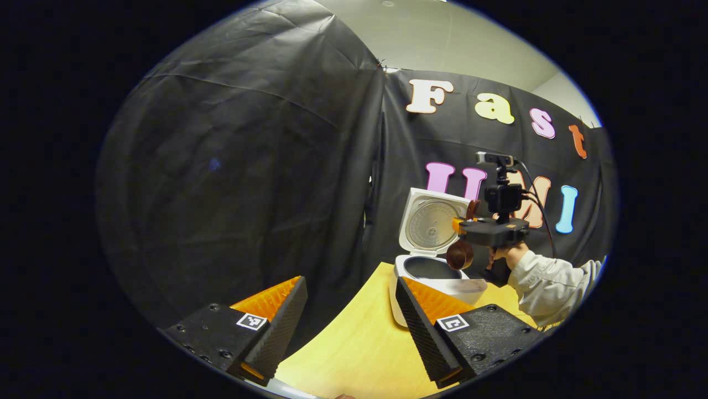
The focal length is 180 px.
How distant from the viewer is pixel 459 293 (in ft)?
0.971

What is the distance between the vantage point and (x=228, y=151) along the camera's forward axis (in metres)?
0.280

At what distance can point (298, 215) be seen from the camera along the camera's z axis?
52.1 centimetres

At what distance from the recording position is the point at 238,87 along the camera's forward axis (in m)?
0.238

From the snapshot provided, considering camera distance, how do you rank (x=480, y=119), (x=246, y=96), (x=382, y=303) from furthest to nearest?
(x=480, y=119) > (x=382, y=303) > (x=246, y=96)

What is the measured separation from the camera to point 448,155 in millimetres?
804

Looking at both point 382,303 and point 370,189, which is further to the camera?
point 370,189

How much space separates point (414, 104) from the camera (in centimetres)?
87.9

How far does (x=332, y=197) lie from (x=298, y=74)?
509 millimetres

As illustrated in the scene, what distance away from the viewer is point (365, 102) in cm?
83.2

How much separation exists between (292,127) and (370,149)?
50.6cm

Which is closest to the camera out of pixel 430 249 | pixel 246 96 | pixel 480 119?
pixel 246 96

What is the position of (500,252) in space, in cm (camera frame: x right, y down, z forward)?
(28.7, 11.4, 25.1)

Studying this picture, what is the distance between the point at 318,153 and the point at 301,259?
16.07 inches

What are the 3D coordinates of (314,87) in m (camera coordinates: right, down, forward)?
(-0.128, -0.399, 0.430)

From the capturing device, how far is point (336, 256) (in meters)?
0.805

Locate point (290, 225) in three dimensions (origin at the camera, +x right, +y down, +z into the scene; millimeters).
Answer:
(-193, 78, 489)

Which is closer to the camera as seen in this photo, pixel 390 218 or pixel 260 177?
pixel 260 177

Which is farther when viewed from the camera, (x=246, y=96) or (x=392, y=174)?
(x=392, y=174)

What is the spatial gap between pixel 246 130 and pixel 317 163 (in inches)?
10.86

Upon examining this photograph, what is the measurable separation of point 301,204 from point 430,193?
15.69 inches

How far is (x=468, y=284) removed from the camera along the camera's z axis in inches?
13.07

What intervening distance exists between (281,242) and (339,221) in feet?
1.192
